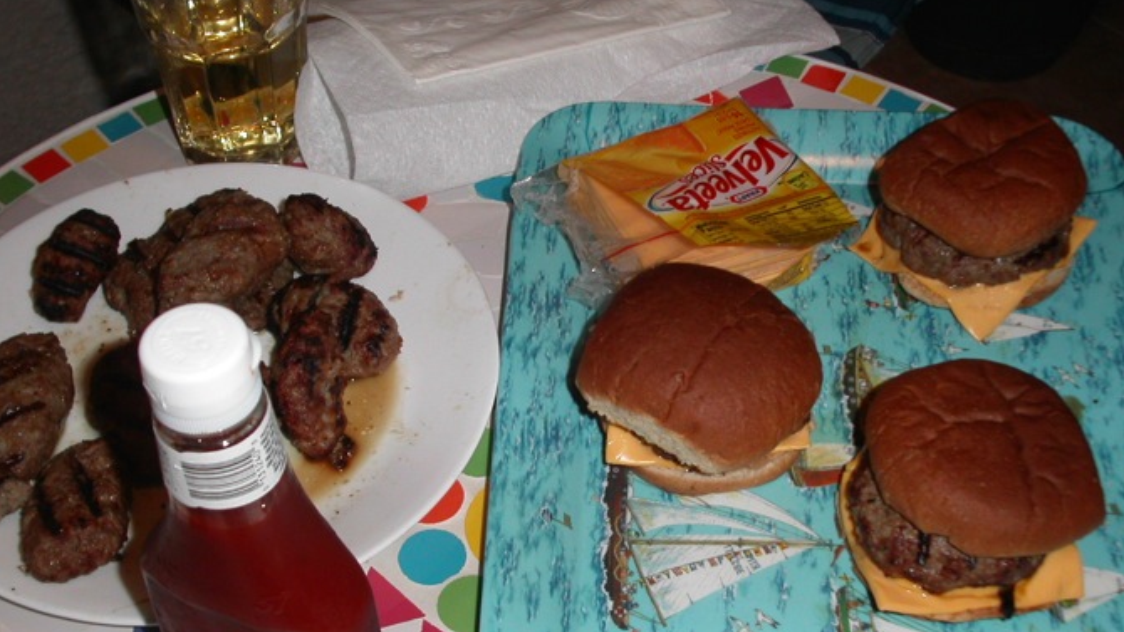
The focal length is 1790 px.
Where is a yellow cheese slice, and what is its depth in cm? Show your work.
Pixel: (972, 297)
Opposite edges: (853, 250), (1071, 259)
Apparent span = sqrt((1071 - 853)^2 + (259 - 250)^2) = 218 px
Physical span ≈ 10.2 cm
Depth = focal length * physical span / apparent span = 1790 * 10.2 / 218 = 83.8 cm
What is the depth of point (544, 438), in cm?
77.7
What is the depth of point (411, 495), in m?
0.705
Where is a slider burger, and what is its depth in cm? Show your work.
Pixel: (970, 493)
Opposite edges: (967, 359), (973, 617)
Apparent span = sqrt((973 - 967)^2 + (617 - 359)^2) = 258 px
Physical span ≈ 10.7 cm
Depth = focal length * physical span / apparent span = 1790 * 10.7 / 258 = 74.2 cm
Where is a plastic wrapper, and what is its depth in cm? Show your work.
Pixel: (692, 203)
Opposite edges: (517, 200), (843, 203)
Apparent span = sqrt((843 - 517)^2 + (203 - 200)^2) = 326 px
Physical span ≈ 15.3 cm
Depth = focal length * physical span / apparent span = 1790 * 15.3 / 326 = 84.0 cm
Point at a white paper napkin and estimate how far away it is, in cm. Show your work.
Pixel: (527, 88)
Opposite edges: (296, 123), (819, 17)
Apparent span = sqrt((819 - 296)^2 + (123 - 17)^2) = 534 px
Physical span ≈ 25.9 cm
Depth = focal length * physical span / apparent span = 1790 * 25.9 / 534 = 86.8 cm
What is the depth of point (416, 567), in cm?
73.2
